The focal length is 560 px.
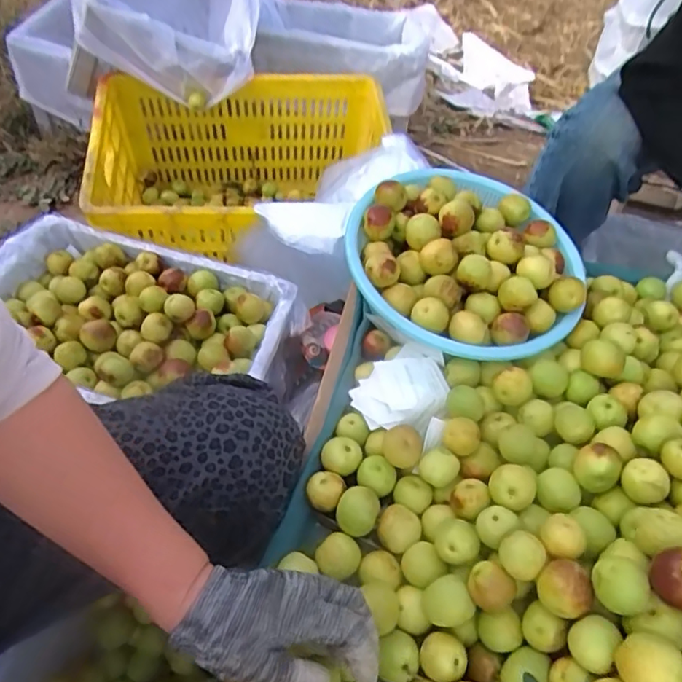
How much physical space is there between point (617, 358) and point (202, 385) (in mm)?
403

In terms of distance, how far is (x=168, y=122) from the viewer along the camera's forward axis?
113.3cm

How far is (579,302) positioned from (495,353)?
11.3cm

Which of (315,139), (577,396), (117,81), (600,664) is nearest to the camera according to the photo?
(600,664)

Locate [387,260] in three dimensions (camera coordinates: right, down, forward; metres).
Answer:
(0.048, -0.083, 0.582)

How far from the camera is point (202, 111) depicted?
1107 mm

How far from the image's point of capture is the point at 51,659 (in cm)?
64.2

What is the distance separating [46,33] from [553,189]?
1027 mm

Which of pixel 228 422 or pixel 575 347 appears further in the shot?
pixel 575 347

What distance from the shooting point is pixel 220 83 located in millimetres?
1044

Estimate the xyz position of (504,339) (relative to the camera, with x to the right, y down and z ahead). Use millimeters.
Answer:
(169, -2, 583)

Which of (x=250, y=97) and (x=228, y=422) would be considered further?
(x=250, y=97)

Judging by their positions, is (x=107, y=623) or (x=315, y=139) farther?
(x=315, y=139)

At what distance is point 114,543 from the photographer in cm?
36.7

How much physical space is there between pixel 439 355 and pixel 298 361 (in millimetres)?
326

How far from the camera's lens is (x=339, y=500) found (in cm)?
50.3

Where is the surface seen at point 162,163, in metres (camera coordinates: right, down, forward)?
(-0.381, -0.379, 1.208)

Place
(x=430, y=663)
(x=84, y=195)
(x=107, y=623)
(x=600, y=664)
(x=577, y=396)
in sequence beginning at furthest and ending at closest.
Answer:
(x=84, y=195) > (x=107, y=623) > (x=577, y=396) > (x=430, y=663) > (x=600, y=664)

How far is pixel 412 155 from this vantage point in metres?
0.949

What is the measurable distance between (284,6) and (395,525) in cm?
133.8

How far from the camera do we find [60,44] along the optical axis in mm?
1127

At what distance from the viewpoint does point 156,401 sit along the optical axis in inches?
19.88

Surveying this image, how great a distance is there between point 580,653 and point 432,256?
1.238ft
